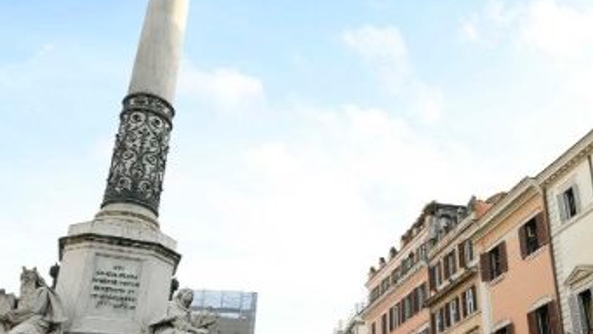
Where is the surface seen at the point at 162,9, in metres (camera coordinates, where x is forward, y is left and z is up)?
(19.45, 3.59, 4.39)

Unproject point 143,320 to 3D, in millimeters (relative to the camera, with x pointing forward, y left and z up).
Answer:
(13951, 3210, -3388)

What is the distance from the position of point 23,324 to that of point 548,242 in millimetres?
17752

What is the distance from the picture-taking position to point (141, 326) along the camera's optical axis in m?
13.8

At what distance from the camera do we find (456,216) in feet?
117

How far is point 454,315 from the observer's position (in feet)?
95.8

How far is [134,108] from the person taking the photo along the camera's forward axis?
690 inches

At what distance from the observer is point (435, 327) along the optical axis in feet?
101

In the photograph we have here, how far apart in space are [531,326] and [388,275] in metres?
18.2

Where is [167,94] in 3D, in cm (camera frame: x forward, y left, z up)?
(1816, 330, 187)

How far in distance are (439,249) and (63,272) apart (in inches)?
856

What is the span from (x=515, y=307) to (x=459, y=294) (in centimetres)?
546

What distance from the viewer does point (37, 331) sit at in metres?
12.9

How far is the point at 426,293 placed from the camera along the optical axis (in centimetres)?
3321

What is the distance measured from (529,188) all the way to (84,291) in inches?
691

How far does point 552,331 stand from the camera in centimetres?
2087

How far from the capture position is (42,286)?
45.4 ft
